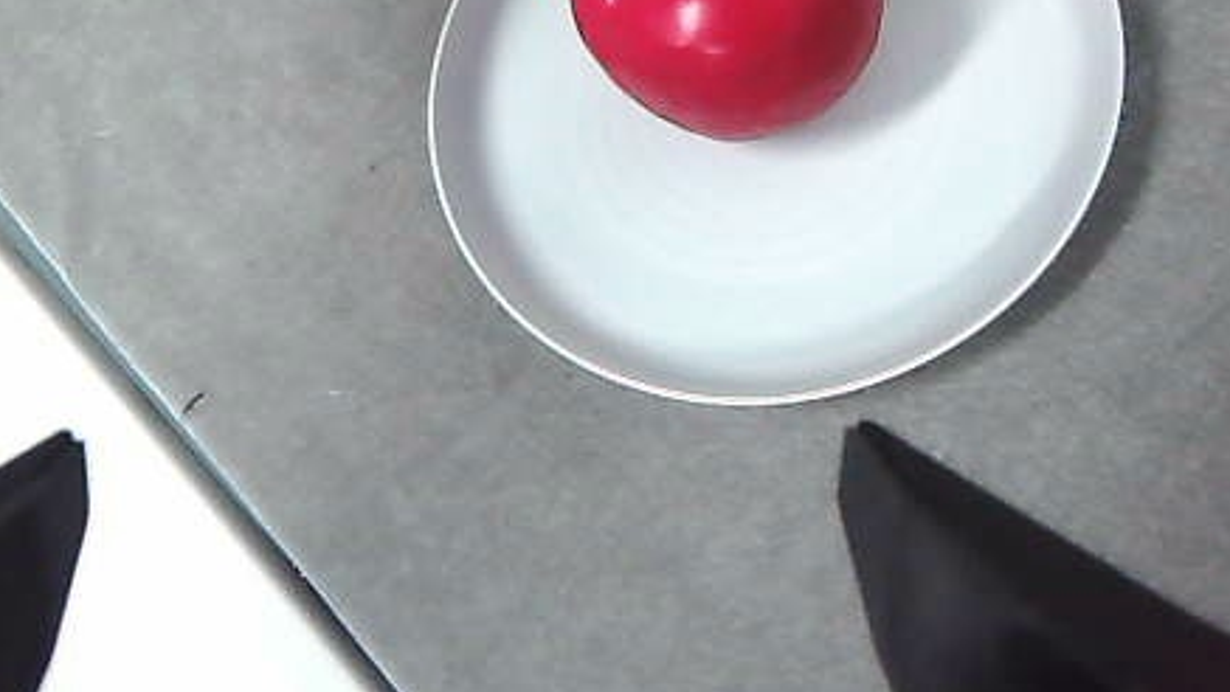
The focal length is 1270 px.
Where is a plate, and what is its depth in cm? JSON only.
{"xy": [809, 263], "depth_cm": 33.7}
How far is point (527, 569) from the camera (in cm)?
33.8
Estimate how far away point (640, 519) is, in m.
0.332
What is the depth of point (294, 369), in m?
0.385
